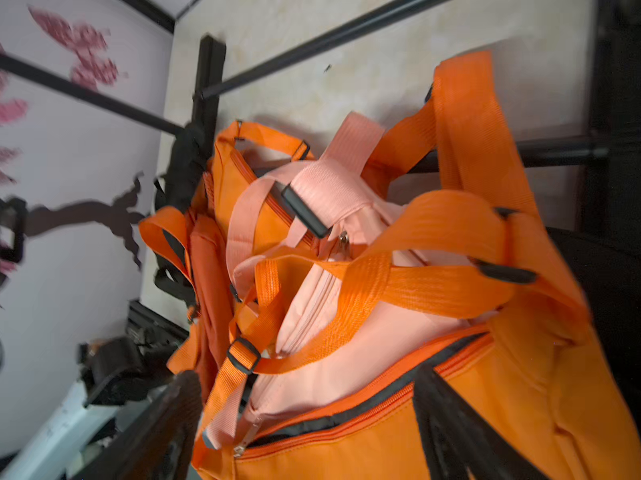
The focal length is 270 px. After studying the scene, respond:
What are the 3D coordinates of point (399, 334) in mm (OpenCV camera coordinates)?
(55, 62, 196)

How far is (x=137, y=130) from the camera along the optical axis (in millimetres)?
680

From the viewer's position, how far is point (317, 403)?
0.252 m

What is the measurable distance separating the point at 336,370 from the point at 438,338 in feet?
0.325

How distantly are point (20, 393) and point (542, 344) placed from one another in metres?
0.900

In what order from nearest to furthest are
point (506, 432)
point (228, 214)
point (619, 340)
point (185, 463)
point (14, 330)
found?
point (185, 463), point (506, 432), point (619, 340), point (228, 214), point (14, 330)

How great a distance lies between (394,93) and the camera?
12.08 inches

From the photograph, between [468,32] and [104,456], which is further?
[468,32]

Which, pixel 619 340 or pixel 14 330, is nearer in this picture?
pixel 619 340

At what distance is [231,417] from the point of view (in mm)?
262

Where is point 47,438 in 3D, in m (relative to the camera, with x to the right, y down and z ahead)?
(-0.403, 0.273, 0.383)

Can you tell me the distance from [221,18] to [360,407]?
0.675 m

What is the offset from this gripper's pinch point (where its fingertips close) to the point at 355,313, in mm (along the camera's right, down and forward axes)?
(28, 0, 94)

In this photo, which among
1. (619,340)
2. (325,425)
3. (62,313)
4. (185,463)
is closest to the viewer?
(185,463)

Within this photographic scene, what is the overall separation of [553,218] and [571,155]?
0.046m

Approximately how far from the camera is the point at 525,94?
0.778 feet

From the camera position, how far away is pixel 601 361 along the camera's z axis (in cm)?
11.3

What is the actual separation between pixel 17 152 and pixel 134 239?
0.910ft

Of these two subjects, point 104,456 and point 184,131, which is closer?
point 104,456

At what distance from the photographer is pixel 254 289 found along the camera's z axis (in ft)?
1.111

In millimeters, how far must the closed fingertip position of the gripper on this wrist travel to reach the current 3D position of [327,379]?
161

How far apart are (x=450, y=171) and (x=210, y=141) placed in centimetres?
40.3

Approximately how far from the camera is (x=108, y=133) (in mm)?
632

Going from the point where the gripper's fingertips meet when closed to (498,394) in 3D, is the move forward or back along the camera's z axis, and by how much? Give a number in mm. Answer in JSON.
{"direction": "forward", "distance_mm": 39}

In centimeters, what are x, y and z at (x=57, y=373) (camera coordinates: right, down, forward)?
(-61.3, 28.9, 60.1)

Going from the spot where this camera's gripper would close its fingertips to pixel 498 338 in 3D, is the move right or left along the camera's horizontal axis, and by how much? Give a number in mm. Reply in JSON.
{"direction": "right", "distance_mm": 88}

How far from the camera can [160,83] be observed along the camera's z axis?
2.336 ft
